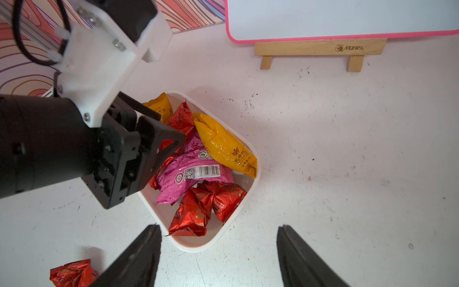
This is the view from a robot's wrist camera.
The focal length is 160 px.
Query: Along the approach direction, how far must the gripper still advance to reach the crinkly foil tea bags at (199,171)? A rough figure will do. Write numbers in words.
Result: Thirteen centimetres.
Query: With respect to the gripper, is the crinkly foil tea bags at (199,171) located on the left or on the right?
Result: Left.
